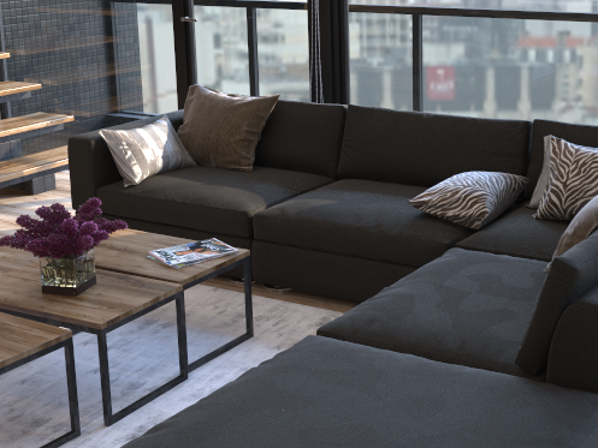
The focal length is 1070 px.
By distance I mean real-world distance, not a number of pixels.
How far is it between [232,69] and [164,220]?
152 cm

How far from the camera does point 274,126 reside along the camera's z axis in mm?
5352

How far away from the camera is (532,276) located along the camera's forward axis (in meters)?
3.61

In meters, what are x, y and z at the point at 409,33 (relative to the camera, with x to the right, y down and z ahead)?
(0.57, -0.99, 5.44)

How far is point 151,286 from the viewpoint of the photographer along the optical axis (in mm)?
3742

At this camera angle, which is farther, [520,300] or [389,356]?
[520,300]

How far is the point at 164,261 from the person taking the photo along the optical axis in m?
3.97

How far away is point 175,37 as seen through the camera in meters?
6.29

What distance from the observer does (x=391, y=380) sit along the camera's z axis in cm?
288

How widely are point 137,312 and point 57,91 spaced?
3741 mm

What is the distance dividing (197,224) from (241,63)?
160 centimetres

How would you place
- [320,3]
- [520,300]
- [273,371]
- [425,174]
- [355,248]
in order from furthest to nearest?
[320,3], [425,174], [355,248], [520,300], [273,371]

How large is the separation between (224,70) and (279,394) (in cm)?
364

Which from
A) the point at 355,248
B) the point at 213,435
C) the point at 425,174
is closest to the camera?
the point at 213,435

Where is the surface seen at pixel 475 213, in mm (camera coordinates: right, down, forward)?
(701, -42, 4200)

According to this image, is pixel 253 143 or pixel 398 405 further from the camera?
pixel 253 143

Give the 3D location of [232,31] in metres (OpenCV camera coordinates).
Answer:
(-0.38, -1.10, 6.09)

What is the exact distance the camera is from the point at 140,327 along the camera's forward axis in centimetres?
434

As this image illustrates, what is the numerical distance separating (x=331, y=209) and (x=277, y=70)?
1.68 m

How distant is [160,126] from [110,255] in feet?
4.37

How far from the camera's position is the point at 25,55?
7063mm

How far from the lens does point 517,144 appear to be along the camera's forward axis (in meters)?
4.63

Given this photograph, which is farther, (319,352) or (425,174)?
(425,174)
